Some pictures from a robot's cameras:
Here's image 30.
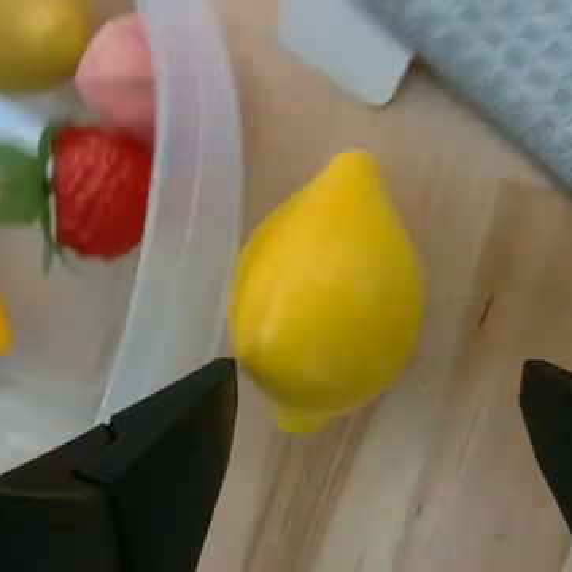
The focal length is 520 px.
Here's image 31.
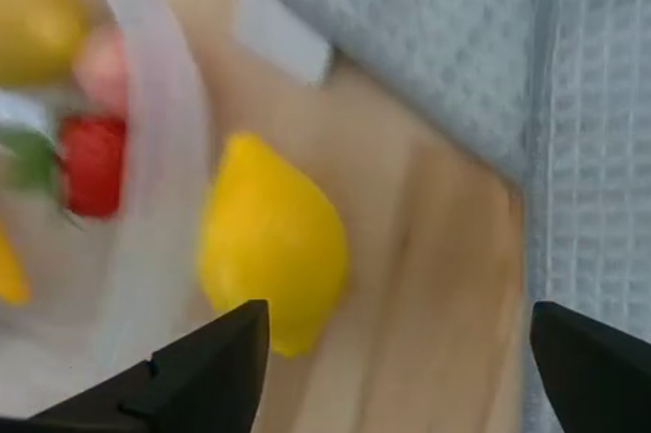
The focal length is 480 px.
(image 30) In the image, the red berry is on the left.
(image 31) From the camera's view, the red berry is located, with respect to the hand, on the left.
